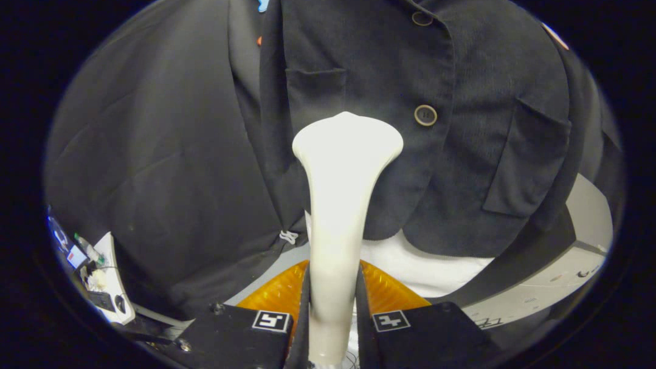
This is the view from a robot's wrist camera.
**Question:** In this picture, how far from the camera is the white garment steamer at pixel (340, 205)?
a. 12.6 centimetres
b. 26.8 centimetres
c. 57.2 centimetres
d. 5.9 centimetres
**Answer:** a. 12.6 centimetres

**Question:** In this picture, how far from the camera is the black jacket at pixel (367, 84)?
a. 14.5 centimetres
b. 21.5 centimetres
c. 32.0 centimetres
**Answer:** a. 14.5 centimetres

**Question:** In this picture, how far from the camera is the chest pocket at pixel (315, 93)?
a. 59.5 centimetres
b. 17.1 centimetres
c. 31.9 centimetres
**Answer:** b. 17.1 centimetres

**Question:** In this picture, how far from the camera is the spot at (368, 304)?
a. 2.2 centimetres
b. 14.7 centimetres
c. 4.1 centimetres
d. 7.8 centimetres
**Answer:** d. 7.8 centimetres

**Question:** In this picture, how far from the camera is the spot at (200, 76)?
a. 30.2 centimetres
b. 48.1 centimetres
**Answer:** b. 48.1 centimetres

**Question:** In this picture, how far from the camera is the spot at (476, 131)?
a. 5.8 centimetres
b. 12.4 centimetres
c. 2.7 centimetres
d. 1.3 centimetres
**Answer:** b. 12.4 centimetres

